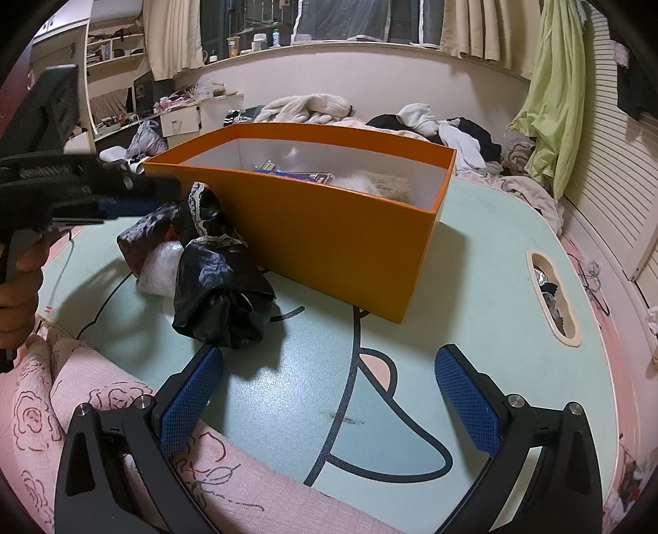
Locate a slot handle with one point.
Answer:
[553,296]

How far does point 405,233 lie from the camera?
9.1 cm

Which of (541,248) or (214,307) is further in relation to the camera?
(541,248)

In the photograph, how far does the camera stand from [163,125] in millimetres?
1150

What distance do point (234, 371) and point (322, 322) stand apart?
0.05 meters

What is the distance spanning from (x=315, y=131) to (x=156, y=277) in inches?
7.14

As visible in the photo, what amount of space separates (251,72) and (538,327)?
71.41 inches

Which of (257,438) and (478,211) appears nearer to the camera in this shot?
(257,438)

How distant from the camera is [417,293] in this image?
0.14m

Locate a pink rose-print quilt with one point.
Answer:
[82, 373]

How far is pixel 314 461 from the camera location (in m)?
0.08

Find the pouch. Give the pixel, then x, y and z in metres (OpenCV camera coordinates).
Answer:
[144, 236], at (-0.107, -0.022, 0.118)

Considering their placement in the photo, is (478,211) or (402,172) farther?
(478,211)

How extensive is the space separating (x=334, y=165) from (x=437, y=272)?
0.441 ft

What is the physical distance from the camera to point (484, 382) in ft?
0.23

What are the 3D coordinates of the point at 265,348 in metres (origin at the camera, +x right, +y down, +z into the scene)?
(-0.030, 0.036, 0.117)

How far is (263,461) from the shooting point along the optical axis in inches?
3.03

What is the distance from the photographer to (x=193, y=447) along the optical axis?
0.223 feet

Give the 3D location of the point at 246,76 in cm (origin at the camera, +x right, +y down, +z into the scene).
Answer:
(-52.3, -128.9, 120.2)

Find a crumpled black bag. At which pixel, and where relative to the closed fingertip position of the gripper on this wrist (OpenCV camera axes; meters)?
(222,288), offset (-0.043, -0.031, -0.034)

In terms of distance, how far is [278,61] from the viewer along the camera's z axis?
3.609 ft
